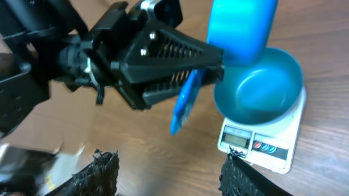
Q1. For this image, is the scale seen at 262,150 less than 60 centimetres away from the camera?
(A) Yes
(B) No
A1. (A)

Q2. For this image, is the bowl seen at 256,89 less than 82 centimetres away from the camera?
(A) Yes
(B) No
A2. (A)

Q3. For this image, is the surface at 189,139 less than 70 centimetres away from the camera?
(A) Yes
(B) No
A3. (A)

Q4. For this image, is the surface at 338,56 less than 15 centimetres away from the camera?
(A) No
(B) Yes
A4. (A)

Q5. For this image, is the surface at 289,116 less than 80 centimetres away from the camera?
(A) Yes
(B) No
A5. (A)

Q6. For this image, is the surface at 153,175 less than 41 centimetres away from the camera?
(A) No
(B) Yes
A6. (A)

